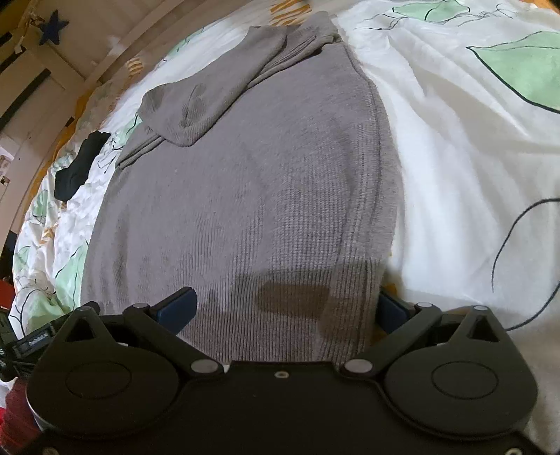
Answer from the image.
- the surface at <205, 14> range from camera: 78.0 cm
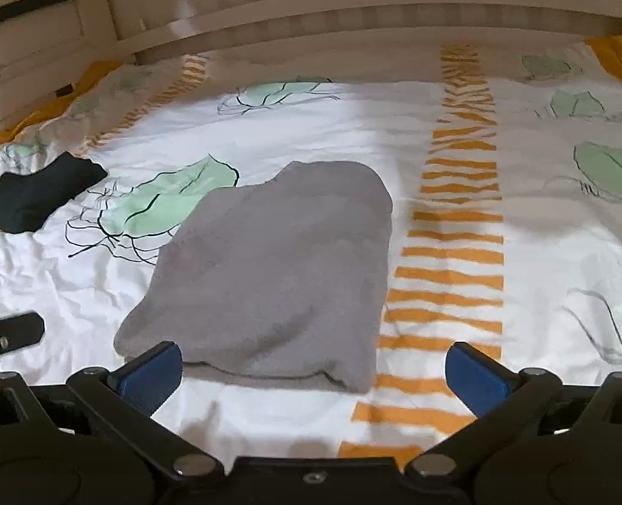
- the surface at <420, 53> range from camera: 88.6 cm
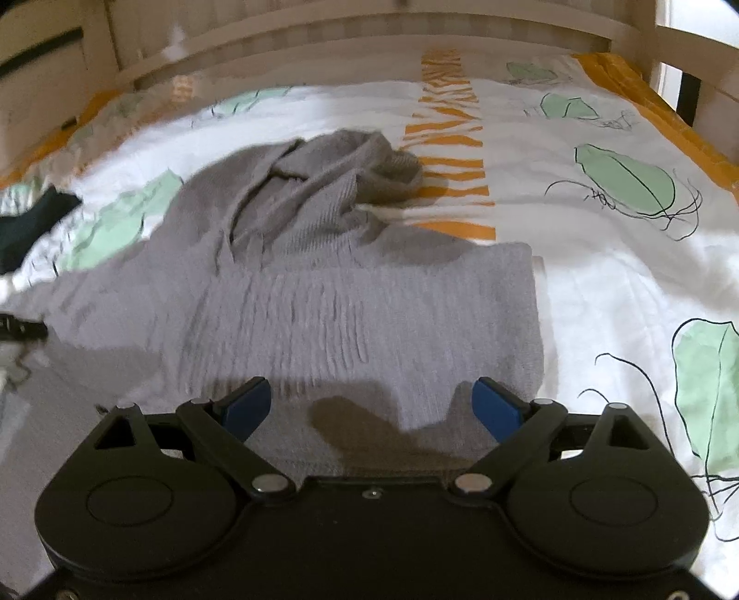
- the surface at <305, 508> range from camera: 5.0 cm
